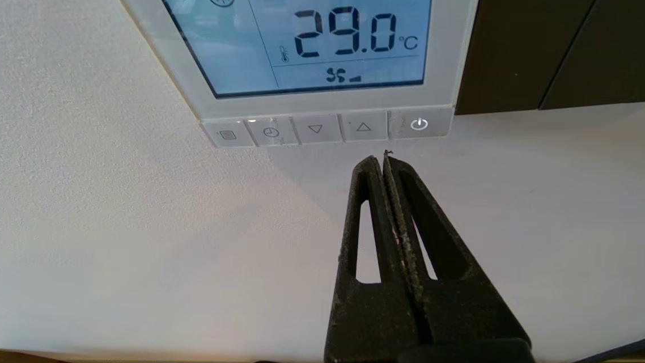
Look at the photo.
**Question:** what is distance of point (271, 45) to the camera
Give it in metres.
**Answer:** 0.105

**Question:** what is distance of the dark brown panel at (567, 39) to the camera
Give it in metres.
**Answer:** 0.103

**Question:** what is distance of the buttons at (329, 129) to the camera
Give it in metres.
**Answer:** 0.133

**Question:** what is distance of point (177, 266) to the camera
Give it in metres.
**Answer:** 0.302

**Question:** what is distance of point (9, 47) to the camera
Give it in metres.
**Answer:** 0.131

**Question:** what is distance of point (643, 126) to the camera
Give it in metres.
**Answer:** 0.147

